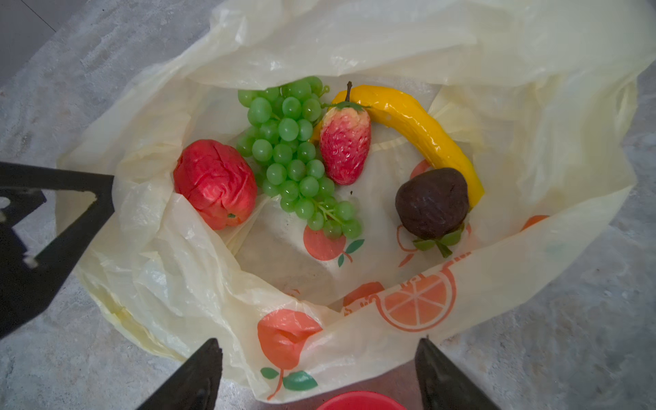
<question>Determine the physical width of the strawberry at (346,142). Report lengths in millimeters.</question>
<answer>47 millimeters.</answer>
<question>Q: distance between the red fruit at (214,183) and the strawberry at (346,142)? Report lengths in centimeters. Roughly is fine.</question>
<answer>12 centimeters.</answer>
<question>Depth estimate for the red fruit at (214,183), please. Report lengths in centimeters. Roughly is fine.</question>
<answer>18 centimeters.</answer>
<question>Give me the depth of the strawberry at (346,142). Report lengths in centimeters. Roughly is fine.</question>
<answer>21 centimeters.</answer>
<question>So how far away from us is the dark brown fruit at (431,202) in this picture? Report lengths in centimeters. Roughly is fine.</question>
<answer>19 centimeters.</answer>
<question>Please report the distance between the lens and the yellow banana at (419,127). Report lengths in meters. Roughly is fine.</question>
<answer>0.23 meters.</answer>
